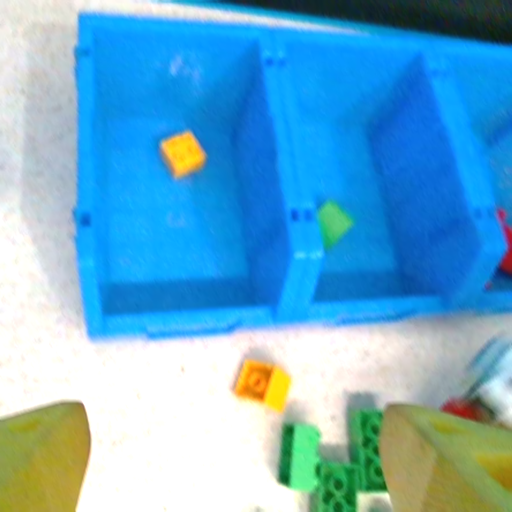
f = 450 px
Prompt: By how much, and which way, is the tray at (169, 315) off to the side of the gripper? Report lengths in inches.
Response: left 1.9

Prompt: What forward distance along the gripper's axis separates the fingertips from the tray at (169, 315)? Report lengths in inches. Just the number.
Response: 8.3

